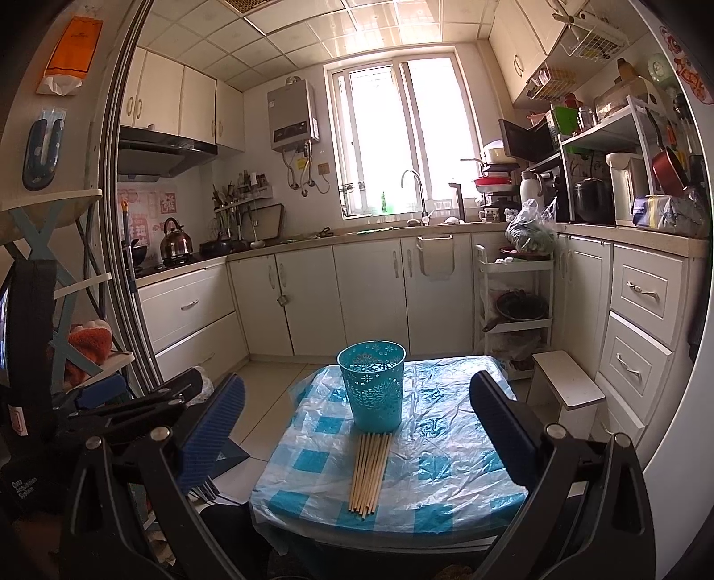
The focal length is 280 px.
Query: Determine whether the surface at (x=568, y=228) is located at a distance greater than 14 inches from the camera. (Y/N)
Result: Y
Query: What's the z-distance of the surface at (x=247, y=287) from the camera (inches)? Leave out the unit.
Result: 66.1
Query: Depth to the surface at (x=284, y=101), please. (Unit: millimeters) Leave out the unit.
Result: 1638
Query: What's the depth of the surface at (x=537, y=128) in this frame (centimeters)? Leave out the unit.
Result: 120.6
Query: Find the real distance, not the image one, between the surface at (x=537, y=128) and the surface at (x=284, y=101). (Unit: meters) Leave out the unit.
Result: 1.800
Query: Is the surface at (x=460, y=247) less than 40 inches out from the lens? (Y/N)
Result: N
